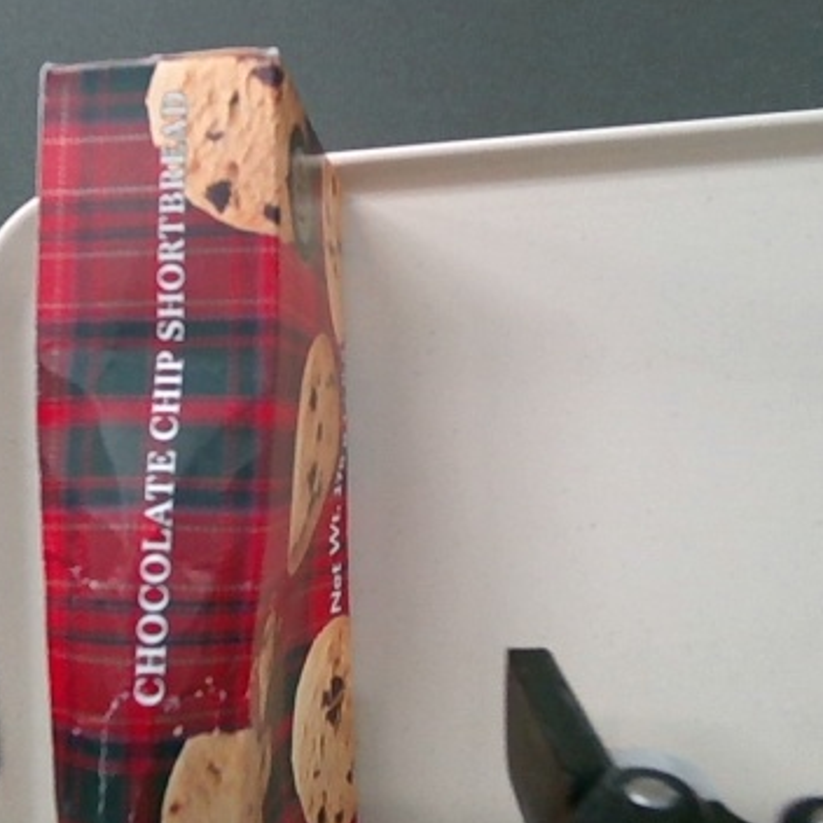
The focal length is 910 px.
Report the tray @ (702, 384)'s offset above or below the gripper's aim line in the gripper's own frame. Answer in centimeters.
up: 4.1
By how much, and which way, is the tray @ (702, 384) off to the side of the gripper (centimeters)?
right: 10.2
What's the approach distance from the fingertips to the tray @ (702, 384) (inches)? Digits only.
1.9
